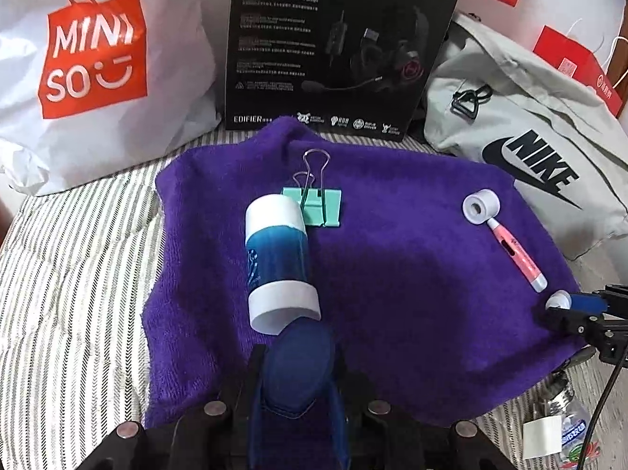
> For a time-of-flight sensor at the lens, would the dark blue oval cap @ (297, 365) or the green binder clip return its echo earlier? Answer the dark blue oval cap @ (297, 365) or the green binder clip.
the dark blue oval cap
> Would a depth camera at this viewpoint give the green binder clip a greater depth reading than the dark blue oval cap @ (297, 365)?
yes
